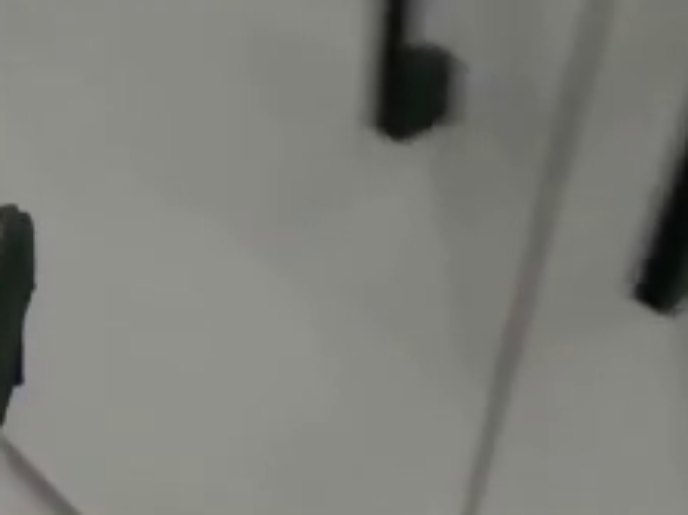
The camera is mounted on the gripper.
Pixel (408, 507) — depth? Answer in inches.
14.9 in
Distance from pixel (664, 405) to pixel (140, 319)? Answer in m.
0.276 m
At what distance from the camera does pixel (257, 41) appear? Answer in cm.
31.1 cm
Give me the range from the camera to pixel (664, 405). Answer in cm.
26.3 cm
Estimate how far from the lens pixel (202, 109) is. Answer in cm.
35.0 cm
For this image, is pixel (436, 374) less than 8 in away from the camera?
no
